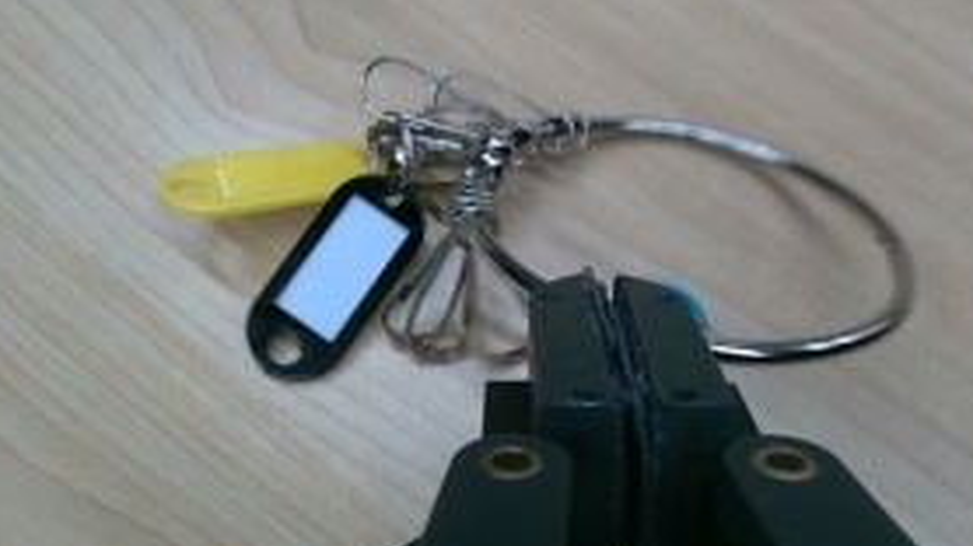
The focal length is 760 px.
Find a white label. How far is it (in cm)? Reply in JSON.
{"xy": [341, 267], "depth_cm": 16.2}
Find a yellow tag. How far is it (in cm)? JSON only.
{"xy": [281, 176], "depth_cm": 16.8}
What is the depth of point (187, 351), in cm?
16.0
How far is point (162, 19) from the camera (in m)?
0.193
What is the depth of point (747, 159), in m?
0.181
